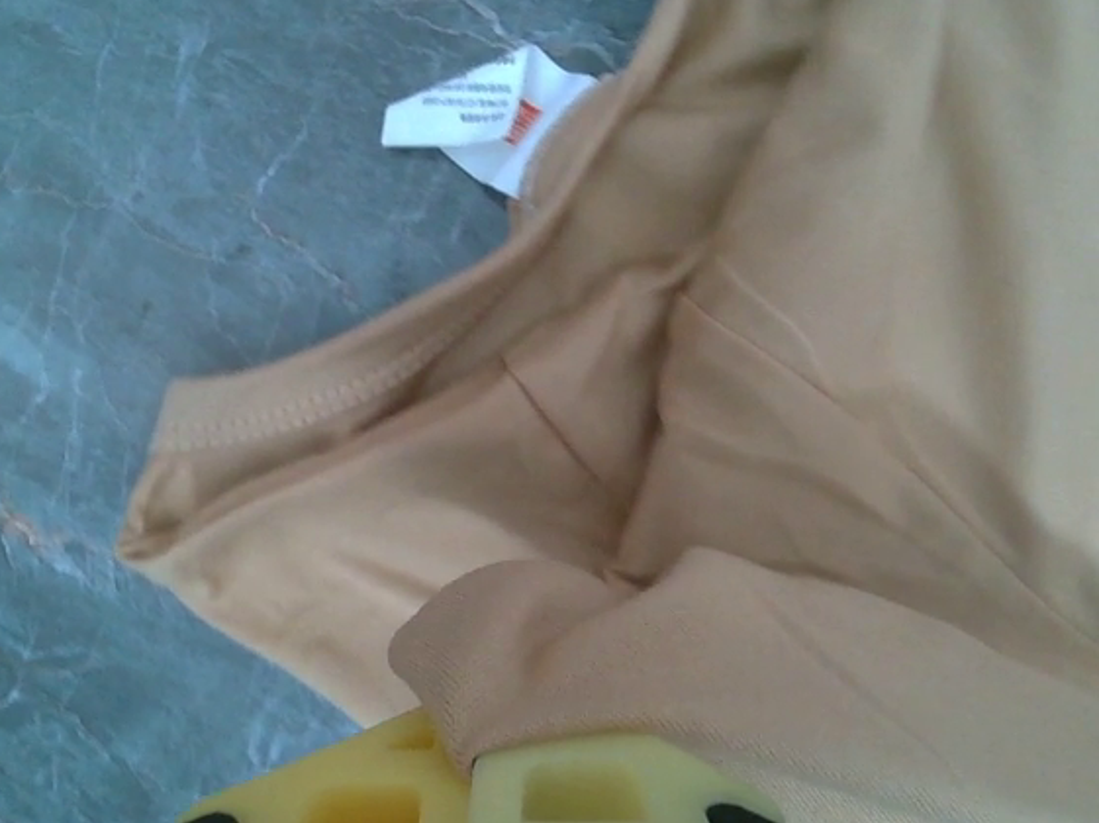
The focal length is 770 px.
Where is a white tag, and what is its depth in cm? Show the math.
Pixel: (486, 116)
Opposite edges: (455, 161), (515, 51)
Apparent span = √((515 − 455)² + (161 − 51)²) = 125 px
Physical span ≈ 2.3 cm
Distance = focal length × physical span ÷ apparent span = 770 × 2.3 ÷ 125 = 14.2 cm
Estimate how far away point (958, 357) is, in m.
0.14
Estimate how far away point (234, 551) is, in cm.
15.7
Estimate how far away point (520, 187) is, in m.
0.14
